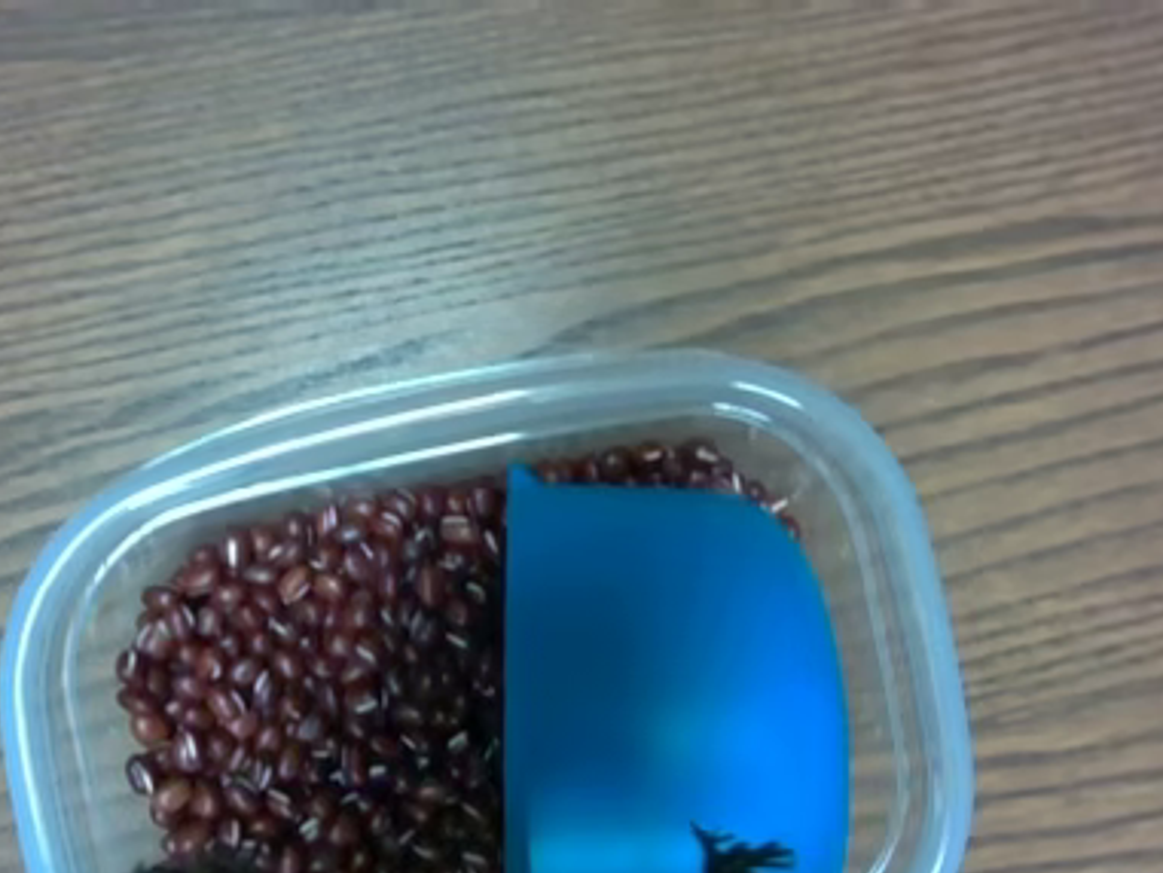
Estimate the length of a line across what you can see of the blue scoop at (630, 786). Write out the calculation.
Real size ≈ 4.8 cm
Edges: (505, 780), (847, 798)
Size in pixels = √((847 − 505)² + (798 − 780)²) = 342 px
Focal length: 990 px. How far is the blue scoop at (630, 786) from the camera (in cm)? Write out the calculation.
Depth = focal length × real size / size in pixels = 990 × 4.8 / 342 = 13.9 cm
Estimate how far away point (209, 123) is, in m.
0.234
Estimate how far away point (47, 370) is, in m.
0.233
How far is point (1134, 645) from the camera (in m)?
0.247
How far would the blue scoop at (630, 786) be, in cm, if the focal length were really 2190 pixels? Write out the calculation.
Depth = focal length × real size / size in pixels = 2190 × 4.8 / 342 = 30.7 cm
